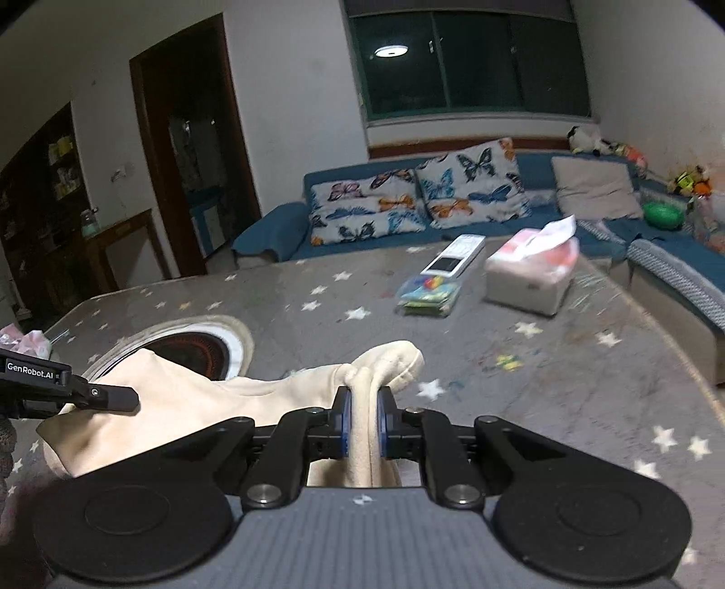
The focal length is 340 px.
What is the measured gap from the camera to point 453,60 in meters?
2.097

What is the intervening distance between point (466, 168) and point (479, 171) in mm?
78

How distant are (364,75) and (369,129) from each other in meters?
0.552

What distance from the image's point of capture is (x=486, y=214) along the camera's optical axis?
1704mm

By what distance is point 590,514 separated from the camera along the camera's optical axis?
0.134 ft

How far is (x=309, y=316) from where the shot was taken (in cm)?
41.6

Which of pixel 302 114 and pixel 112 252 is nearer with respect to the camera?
pixel 302 114

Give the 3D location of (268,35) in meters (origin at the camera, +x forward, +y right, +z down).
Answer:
(1.551, -0.600, -1.782)

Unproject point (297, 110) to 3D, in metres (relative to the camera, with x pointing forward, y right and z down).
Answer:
(1.828, -0.408, -1.283)

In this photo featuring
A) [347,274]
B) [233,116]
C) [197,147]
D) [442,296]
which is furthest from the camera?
[197,147]

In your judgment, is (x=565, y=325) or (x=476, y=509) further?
(x=565, y=325)

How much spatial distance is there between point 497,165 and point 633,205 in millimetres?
925

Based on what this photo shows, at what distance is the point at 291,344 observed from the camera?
36.4 cm

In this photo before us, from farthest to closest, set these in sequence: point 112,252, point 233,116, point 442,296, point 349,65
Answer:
point 112,252 > point 233,116 > point 349,65 > point 442,296

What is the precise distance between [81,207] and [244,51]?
6.692ft

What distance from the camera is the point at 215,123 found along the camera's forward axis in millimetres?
3260

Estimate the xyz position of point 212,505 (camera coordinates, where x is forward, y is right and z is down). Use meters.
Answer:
(0.049, -0.027, 0.034)

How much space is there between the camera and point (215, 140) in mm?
3376

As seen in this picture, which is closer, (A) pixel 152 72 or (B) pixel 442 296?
(B) pixel 442 296

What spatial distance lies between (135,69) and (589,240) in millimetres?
3204

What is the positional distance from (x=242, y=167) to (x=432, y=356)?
85.84 inches

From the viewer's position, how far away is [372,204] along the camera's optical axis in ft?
5.878

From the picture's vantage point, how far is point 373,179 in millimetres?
1826
